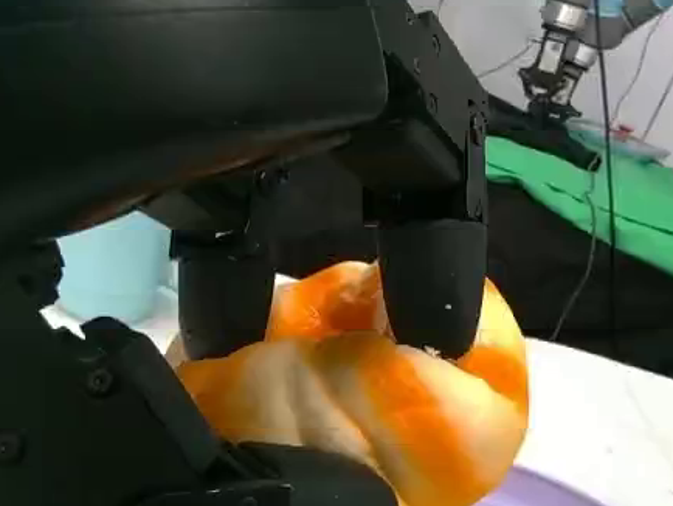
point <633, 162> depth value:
1284mm
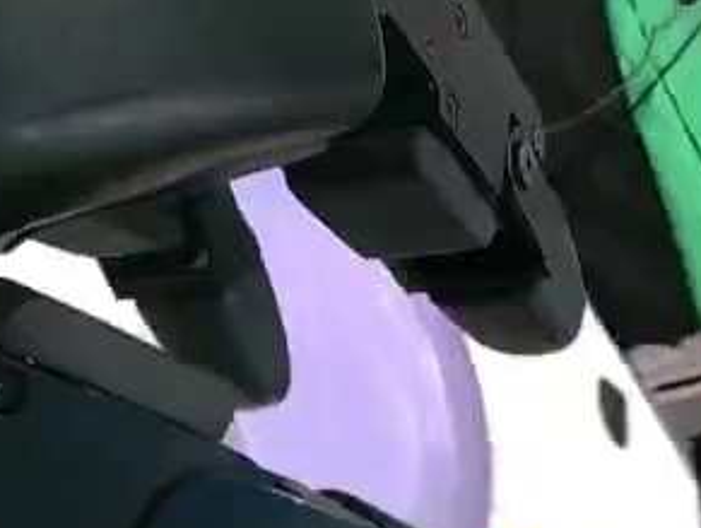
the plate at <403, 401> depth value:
455mm
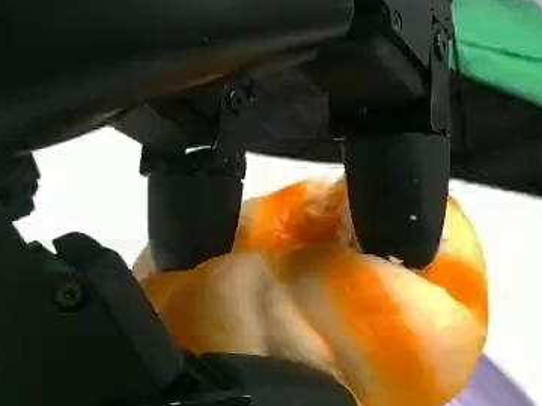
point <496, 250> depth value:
440mm
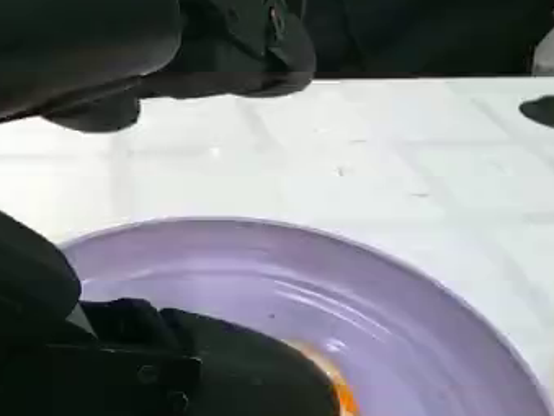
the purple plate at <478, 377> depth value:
231mm
